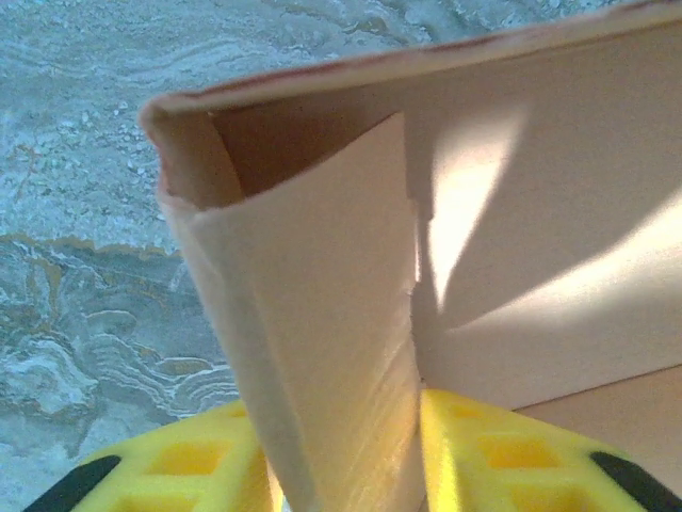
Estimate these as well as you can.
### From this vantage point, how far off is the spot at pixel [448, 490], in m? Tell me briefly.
The spot at pixel [448, 490] sits about 0.071 metres away.

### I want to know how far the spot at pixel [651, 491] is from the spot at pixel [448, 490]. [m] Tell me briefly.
Best guess: 0.029 metres.

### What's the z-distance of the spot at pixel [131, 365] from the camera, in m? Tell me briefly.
The spot at pixel [131, 365] sits about 0.131 metres away.

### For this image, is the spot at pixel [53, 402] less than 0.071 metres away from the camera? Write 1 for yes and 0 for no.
0

